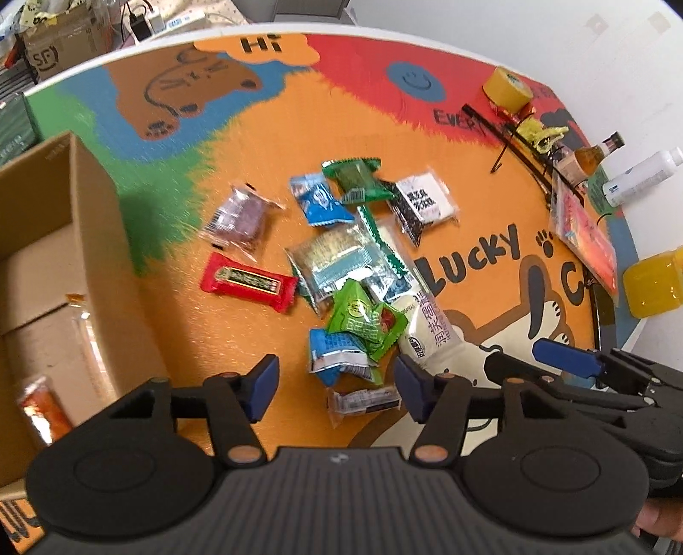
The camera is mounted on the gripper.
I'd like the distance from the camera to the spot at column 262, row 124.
About 29.2 cm
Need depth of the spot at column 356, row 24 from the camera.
About 143.1 cm
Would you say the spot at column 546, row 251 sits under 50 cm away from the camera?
Yes
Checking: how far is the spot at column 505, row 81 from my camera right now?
About 39.8 cm
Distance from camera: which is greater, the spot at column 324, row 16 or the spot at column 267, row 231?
The spot at column 324, row 16
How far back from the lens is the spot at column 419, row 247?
About 30.3 cm
